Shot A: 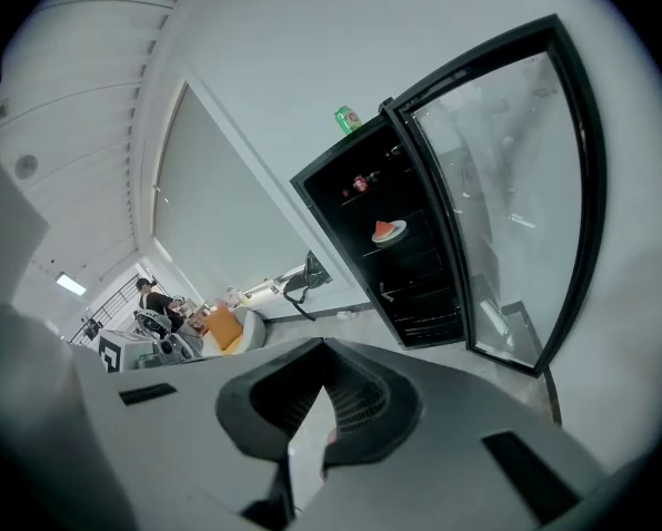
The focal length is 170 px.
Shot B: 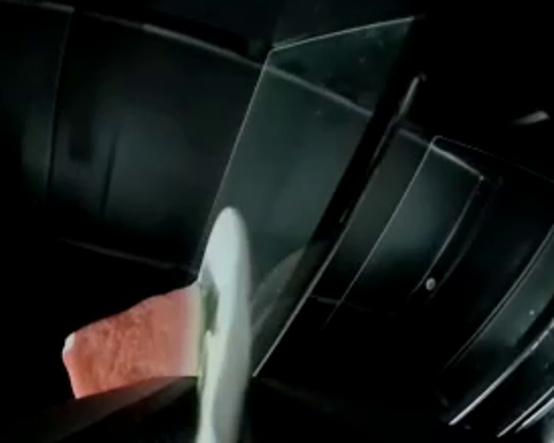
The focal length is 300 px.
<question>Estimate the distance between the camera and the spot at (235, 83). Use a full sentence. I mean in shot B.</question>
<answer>In camera coordinates, the spot at (235, 83) has a depth of 295 millimetres.</answer>
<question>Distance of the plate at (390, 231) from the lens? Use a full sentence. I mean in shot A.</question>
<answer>The z-distance from the camera to the plate at (390, 231) is 641 millimetres.</answer>
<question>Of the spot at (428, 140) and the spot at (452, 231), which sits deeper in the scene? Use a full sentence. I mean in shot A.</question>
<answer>Of the spot at (428, 140) and the spot at (452, 231), the one sitting further away is the spot at (452, 231).</answer>
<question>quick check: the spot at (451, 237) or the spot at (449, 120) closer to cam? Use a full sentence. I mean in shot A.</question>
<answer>Between the spot at (451, 237) and the spot at (449, 120), the lens is nearest to the spot at (449, 120).</answer>
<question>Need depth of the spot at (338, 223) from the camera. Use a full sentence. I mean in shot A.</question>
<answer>The z-distance from the camera to the spot at (338, 223) is 611 millimetres.</answer>
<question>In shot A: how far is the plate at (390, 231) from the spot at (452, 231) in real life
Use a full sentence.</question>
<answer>As the crow flies, the spot at (452, 231) to the plate at (390, 231) is 260 millimetres.</answer>
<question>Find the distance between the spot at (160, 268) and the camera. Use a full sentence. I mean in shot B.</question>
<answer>Measured from the camera, the spot at (160, 268) is 363 millimetres away.</answer>
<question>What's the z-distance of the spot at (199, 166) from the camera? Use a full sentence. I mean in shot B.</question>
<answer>From the lens, the spot at (199, 166) is about 323 millimetres away.</answer>
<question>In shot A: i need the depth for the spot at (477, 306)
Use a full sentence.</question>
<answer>The spot at (477, 306) appears at a camera distance of 539 millimetres.</answer>
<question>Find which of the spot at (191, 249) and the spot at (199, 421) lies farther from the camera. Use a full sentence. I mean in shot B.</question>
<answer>When the spot at (191, 249) and the spot at (199, 421) are compared by camera distance, the farther is the spot at (191, 249).</answer>
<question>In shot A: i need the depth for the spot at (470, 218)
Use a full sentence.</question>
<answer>Measured from the camera, the spot at (470, 218) is 379 millimetres away.</answer>
